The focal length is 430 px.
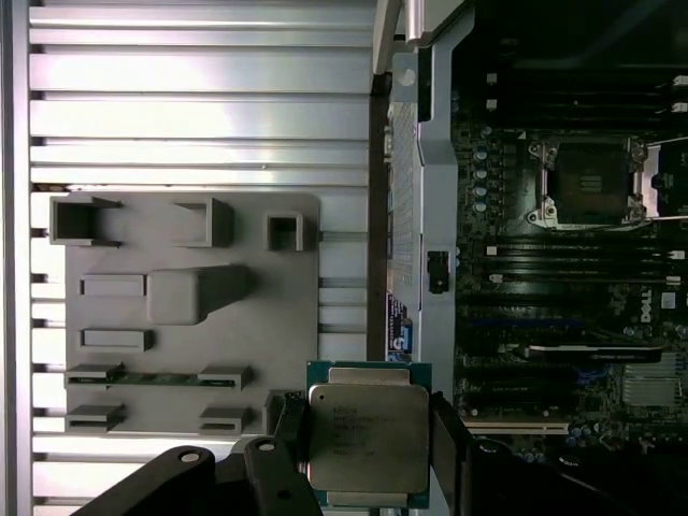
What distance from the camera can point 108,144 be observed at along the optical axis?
0.368m

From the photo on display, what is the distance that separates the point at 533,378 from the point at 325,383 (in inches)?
10.28

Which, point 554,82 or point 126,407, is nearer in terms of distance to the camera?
point 554,82

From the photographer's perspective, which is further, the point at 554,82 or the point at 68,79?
the point at 68,79

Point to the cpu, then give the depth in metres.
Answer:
(368, 435), 0.148 metres

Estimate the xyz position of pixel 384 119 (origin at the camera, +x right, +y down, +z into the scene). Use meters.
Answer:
(0.034, -0.118, 0.342)

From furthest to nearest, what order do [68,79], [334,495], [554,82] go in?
[68,79] > [554,82] > [334,495]

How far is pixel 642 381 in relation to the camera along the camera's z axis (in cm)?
34.3

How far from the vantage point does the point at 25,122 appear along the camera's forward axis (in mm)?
367

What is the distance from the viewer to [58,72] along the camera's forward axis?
36.6 cm

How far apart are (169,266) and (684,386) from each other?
442 mm

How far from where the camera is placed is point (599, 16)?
267 millimetres

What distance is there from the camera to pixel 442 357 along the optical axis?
19.8cm

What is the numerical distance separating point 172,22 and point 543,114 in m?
0.322

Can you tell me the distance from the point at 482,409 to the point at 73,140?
1.371 feet

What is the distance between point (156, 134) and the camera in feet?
1.201

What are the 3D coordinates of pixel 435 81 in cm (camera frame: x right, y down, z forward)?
(4.7, -9.2, 21.0)

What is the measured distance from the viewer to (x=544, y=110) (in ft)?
1.118
